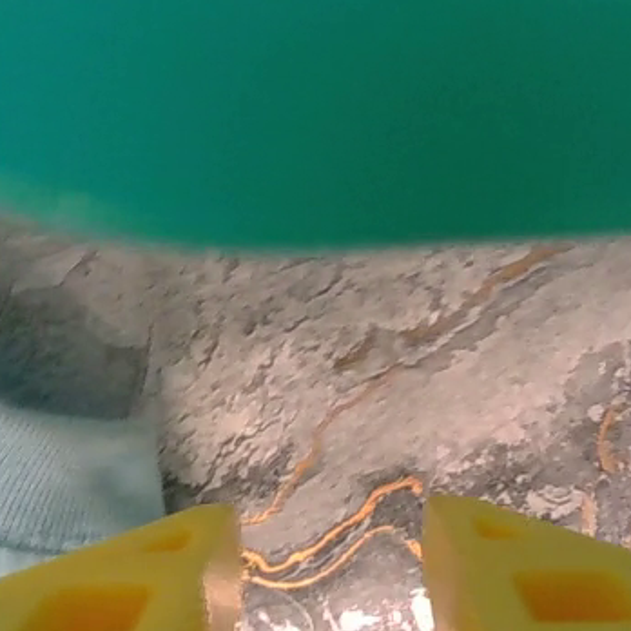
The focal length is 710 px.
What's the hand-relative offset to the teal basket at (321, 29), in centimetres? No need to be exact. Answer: Left: 0 cm, up: 5 cm, forward: 7 cm
